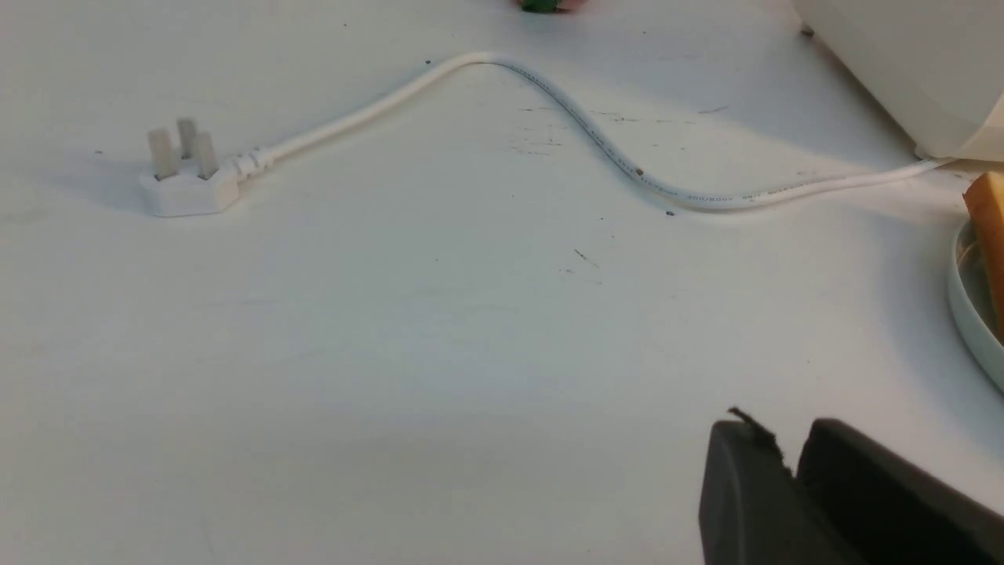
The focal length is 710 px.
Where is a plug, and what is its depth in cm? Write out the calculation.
Location: (190, 187)
Opposite edges: (149, 144), (221, 211)
Apparent size = √((221 − 149)² + (211 − 144)²) = 98 px
Physical size ≈ 3.9 cm
Depth = focal length × physical size / apparent size = 710 × 3.9 / 98 = 28.3 cm
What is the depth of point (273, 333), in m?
0.254
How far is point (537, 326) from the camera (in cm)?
28.3
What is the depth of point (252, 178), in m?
0.314
